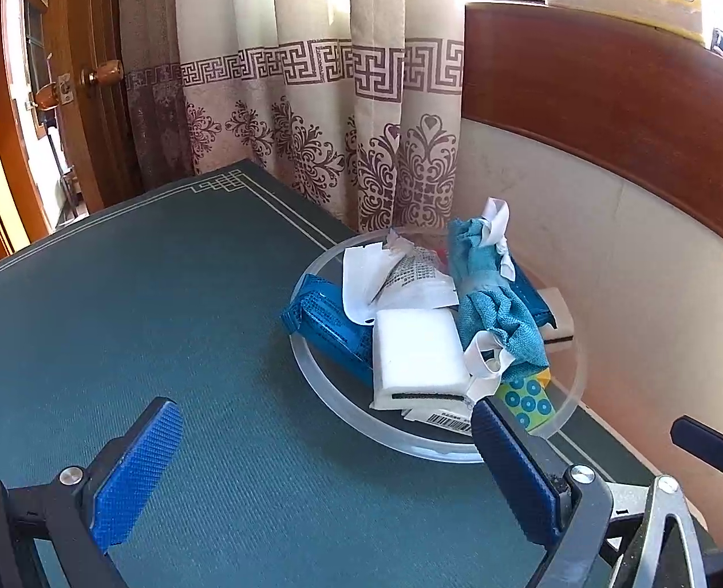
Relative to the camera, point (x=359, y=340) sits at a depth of 0.216 m.
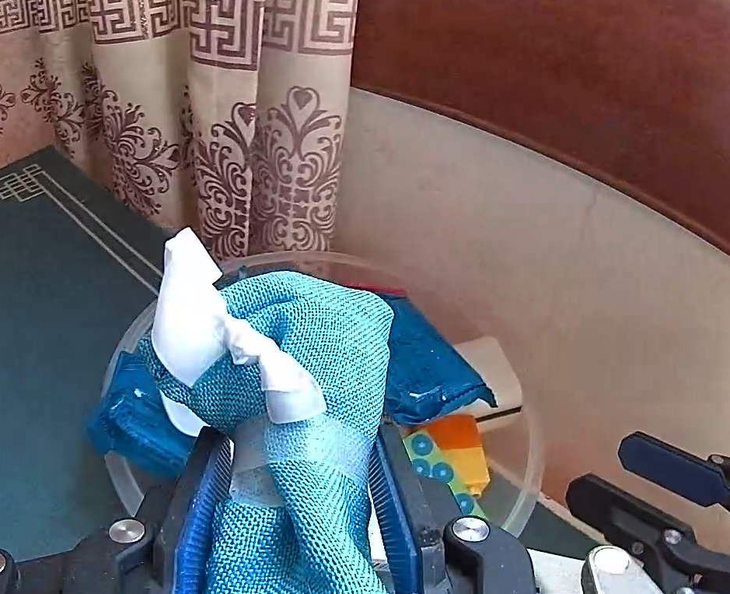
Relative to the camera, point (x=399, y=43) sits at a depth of 0.244 m.
